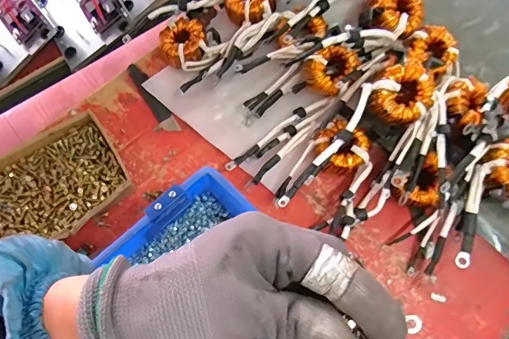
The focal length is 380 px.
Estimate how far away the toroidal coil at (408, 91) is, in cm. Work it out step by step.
Edge pixels: (369, 96), (433, 96)
Physical size ≈ 8.8 cm
Size in pixels = 433 - 369 = 64 px
Depth = focal length · physical size / size in pixels = 380 · 8.8 / 64 = 52.3 cm
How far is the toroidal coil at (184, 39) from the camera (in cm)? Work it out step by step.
Edge pixels: (180, 17), (180, 68)
Physical size ≈ 8.5 cm
Size in pixels = 68 - 17 = 51 px
Depth = focal length · physical size / size in pixels = 380 · 8.5 / 51 = 63.3 cm
